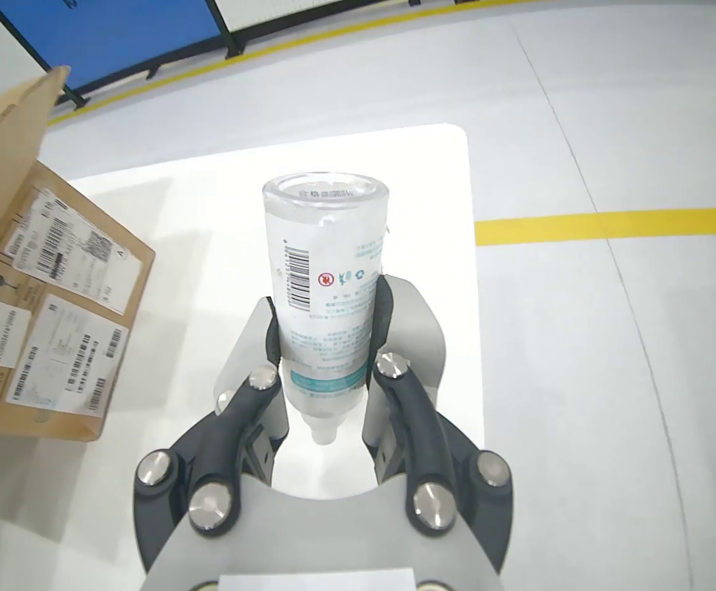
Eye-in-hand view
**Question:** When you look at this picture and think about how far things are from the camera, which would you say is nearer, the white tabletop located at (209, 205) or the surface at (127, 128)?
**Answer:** the white tabletop located at (209, 205)

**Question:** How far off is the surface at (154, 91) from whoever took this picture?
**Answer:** about 6.3 feet

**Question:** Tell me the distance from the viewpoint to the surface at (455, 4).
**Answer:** about 5.6 feet

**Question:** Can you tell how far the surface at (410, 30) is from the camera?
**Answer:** about 5.4 feet

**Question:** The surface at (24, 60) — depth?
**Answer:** about 5.9 feet

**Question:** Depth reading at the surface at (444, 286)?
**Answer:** about 0.9 feet

